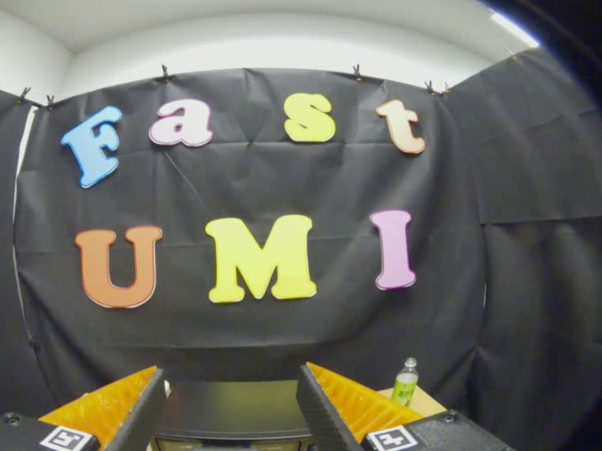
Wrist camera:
What's the z-distance of the small bottle at 406,383 from the camera? 57 centimetres
What's the z-distance of the toaster oven at 233,429 from the camera? 34 centimetres
What's the z-distance of point 330,182 from the camera? 100 centimetres
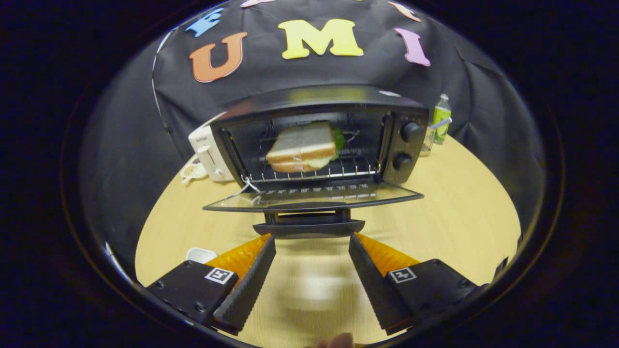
What's the z-distance of point 368,257 from the camera? 9 centimetres
What's the z-distance of the toaster oven at 319,140 from the camera? 26 centimetres
What's the z-distance of point 330,104 from the camera? 19 centimetres
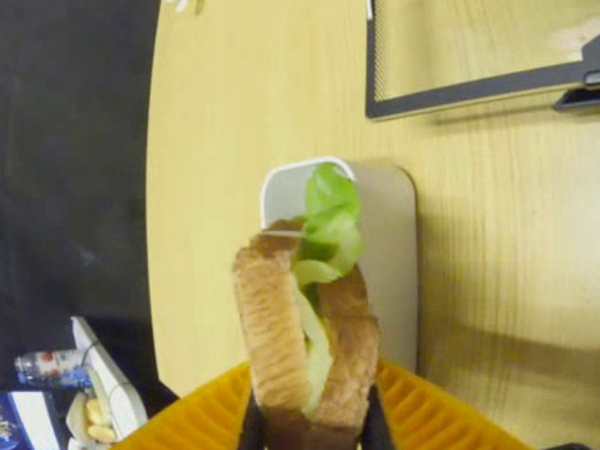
What's the z-distance of point 136,157 from the camera? 87 centimetres
What's the z-distance of the orange ridged plate at 438,425 from the camera? 9 centimetres
What's the z-distance of point 414,238 from the camera? 20 centimetres
